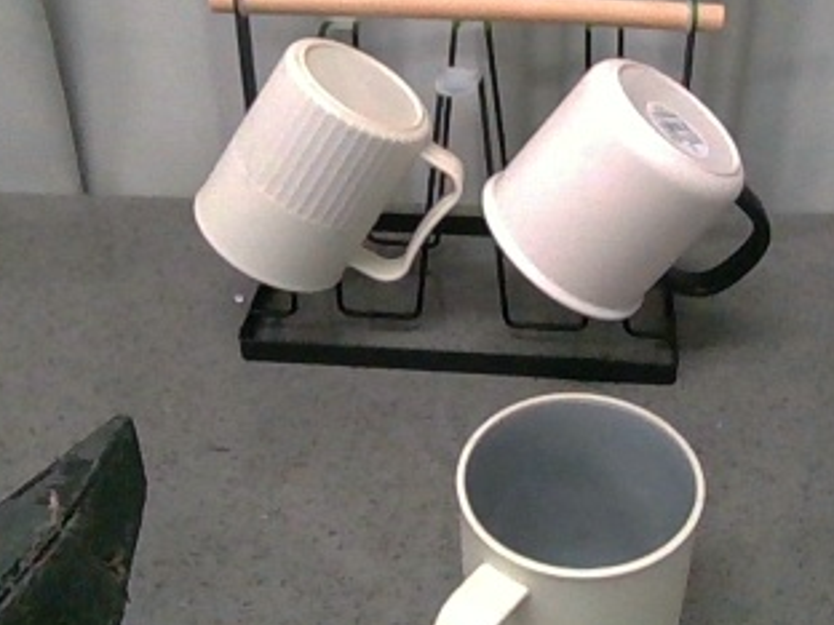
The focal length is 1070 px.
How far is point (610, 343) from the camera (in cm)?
56.6
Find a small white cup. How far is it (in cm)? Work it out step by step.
Pixel: (332, 132)
Opposite edges: (272, 284), (400, 80)
Span in the image = √((400 - 272)² + (284 - 80)²) = 241 px
Actual span ≈ 11.4 cm
Depth = focal length × actual span / span in the image = 1070 × 11.4 / 241 = 50.6 cm
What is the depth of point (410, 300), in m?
0.60
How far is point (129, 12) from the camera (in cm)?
65.4
